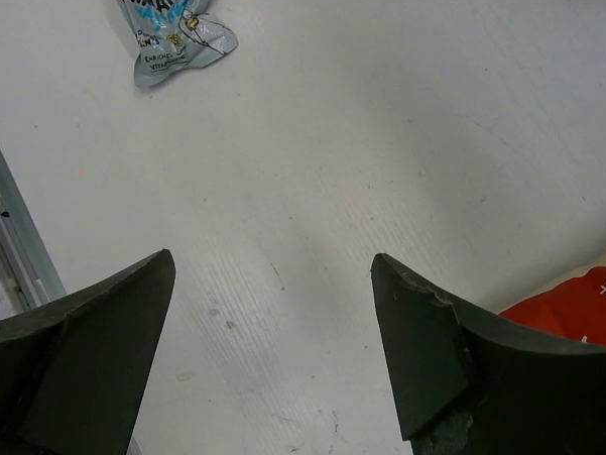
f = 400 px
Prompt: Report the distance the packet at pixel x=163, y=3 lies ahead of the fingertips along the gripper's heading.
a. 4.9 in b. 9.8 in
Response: b

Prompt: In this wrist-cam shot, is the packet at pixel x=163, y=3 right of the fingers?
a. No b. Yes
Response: a

